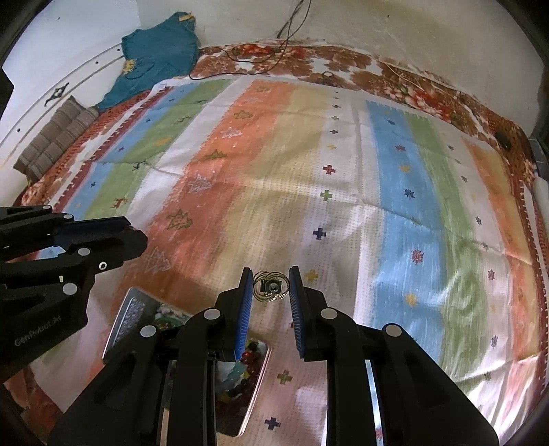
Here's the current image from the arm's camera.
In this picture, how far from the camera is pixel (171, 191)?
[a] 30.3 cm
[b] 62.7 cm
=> a
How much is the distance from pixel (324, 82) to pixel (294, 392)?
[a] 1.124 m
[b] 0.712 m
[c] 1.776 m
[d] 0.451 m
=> b
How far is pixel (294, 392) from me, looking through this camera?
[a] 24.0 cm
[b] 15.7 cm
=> b
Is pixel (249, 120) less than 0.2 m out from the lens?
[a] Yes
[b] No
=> b
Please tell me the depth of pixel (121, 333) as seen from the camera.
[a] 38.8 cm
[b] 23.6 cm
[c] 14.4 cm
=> c
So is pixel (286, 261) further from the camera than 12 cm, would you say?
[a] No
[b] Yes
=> b
